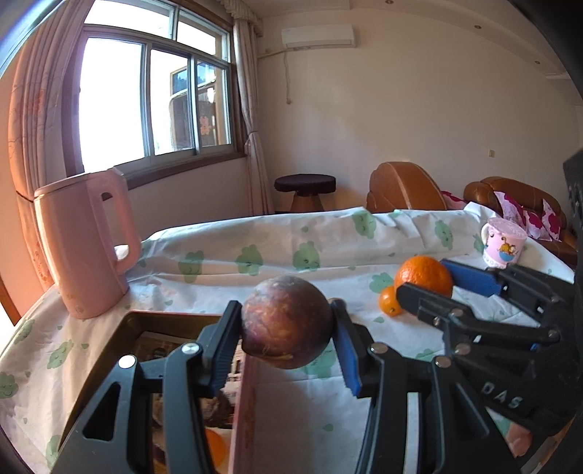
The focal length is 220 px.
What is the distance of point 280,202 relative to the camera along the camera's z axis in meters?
2.493

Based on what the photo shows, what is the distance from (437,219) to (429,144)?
230.2 cm

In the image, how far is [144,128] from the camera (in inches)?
40.71

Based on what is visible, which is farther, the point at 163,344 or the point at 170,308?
the point at 170,308

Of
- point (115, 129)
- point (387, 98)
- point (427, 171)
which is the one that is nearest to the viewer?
point (115, 129)

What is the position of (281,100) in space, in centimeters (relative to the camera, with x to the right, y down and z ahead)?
(-4.2, -166.5, 209.7)

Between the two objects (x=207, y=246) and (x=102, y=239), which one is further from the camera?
(x=207, y=246)

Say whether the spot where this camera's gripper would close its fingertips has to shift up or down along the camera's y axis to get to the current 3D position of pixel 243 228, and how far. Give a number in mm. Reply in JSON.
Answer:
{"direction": "up", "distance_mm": 70}

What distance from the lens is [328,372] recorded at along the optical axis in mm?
187

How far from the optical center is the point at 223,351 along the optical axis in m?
0.079

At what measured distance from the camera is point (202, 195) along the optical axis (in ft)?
5.280

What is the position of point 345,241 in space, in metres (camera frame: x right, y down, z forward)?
(0.102, -0.013, 0.367)

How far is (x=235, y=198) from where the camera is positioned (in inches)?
82.44

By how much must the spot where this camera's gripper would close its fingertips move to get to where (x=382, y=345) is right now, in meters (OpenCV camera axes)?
(0.039, 0.003, -0.054)

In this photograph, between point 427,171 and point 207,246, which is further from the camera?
point 427,171

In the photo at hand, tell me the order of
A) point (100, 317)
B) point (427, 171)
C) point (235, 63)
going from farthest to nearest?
1. point (427, 171)
2. point (235, 63)
3. point (100, 317)

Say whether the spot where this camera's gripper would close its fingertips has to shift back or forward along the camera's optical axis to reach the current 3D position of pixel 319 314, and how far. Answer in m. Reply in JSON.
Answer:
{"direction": "back", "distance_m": 0.033}

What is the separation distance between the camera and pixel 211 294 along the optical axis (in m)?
0.303

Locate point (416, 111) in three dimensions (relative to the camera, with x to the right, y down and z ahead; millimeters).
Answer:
(1451, -1519, 1792)

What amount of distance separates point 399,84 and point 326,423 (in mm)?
2782

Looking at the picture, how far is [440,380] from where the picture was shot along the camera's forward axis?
2.06 inches

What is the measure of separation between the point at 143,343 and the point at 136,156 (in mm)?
1329

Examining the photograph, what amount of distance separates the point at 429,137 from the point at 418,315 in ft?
8.803

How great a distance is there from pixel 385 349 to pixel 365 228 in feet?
1.077

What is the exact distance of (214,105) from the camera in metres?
1.723

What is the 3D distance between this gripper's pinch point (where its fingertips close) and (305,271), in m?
0.207

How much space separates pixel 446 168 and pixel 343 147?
49.71 inches
